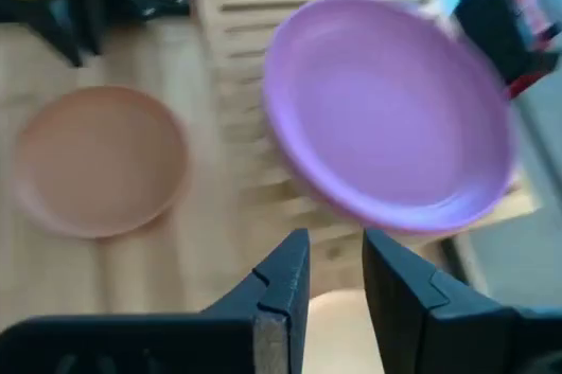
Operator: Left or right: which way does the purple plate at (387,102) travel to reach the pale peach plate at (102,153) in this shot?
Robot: Left
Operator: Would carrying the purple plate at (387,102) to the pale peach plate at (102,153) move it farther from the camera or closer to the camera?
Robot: Farther
